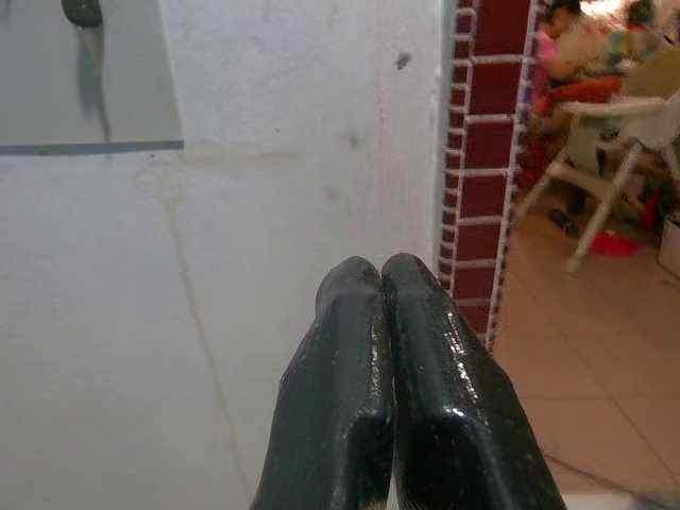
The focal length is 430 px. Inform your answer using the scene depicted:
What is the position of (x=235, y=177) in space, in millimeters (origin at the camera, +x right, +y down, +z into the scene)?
(-111, -74, 447)

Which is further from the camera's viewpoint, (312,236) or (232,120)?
(312,236)

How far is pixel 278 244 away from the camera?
1.577 feet

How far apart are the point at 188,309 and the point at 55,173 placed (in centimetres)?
20.3

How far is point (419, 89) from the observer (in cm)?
41.1

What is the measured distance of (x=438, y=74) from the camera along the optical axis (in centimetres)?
40.5

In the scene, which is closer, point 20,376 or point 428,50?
point 428,50

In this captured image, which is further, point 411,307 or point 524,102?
point 524,102

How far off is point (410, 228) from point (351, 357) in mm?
419

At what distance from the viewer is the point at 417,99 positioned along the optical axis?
16.34 inches

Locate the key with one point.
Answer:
[83,12]

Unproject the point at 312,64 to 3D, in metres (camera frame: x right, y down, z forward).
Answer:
(-0.027, -0.173, 0.401)

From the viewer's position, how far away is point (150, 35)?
1.262 feet

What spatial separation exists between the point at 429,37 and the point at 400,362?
0.395m

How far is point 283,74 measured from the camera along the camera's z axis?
404mm

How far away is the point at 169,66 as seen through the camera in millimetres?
397

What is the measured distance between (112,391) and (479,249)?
510 millimetres

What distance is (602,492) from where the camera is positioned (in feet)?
3.007
